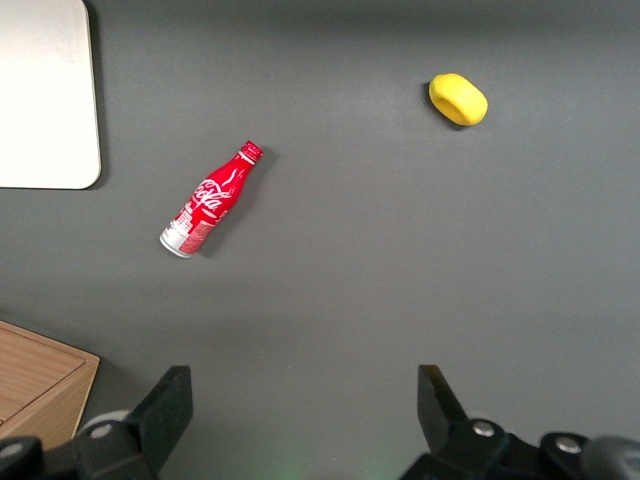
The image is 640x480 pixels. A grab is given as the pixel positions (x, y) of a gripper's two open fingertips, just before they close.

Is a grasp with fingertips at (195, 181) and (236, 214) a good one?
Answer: Yes

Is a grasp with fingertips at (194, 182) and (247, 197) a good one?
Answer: Yes

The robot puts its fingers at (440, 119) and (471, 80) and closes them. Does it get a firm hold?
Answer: Yes

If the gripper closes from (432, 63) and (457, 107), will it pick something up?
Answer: No

